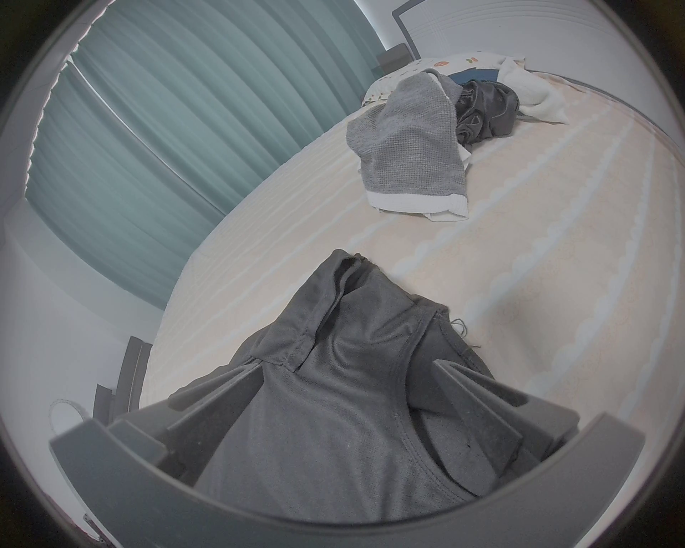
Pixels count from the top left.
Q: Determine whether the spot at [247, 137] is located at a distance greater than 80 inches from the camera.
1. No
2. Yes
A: 1
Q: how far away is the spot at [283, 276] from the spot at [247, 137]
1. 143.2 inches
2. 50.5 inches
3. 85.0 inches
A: 2
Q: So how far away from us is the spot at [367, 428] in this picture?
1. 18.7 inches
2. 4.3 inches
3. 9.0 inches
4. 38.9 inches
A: 2
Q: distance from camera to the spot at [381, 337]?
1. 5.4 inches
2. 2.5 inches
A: 1
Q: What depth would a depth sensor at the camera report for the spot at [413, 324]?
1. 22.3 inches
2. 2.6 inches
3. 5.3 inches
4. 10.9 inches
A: 3
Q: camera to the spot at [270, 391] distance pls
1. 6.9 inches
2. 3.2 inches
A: 1
